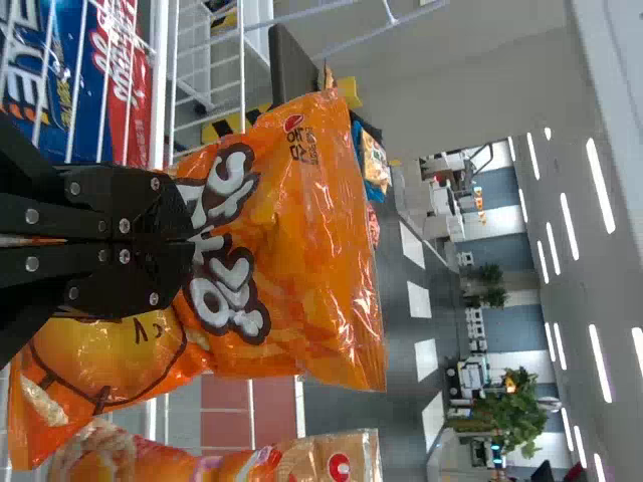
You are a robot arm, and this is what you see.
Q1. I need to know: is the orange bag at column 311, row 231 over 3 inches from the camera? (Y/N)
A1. Y

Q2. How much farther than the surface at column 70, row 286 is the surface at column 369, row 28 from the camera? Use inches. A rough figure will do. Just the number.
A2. 55

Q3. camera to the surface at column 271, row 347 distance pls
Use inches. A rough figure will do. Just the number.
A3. 8

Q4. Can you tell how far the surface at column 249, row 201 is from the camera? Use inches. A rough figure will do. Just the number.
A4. 8

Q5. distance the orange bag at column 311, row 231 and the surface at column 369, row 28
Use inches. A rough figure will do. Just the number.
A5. 61

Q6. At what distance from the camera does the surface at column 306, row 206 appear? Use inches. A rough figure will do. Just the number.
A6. 7

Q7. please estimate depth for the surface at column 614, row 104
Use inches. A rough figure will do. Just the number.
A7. 9

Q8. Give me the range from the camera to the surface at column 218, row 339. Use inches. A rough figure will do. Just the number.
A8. 8

